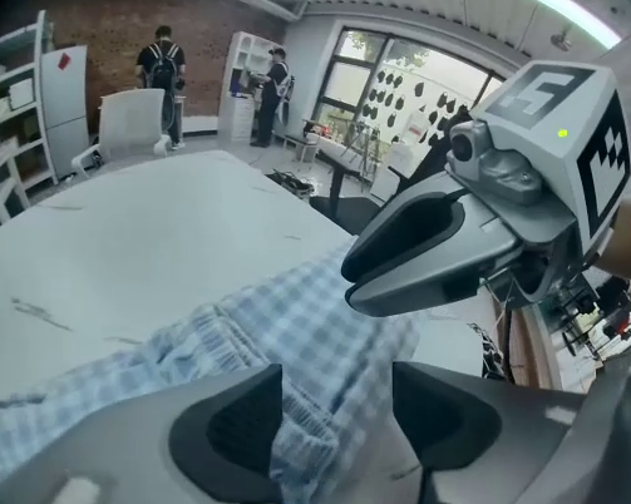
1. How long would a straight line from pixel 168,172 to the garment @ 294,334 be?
15.4 inches
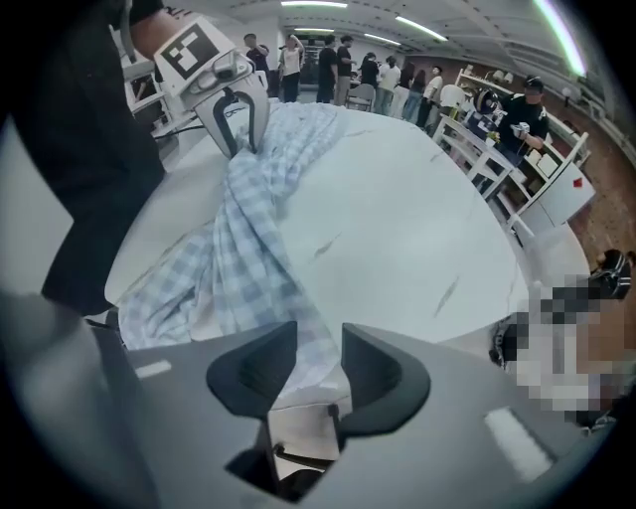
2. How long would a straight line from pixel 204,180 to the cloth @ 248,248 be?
6.9 inches
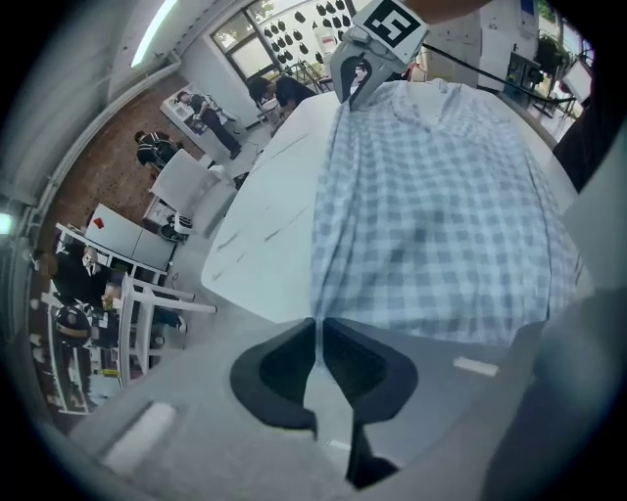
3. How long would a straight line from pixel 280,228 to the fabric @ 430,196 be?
7.6 inches
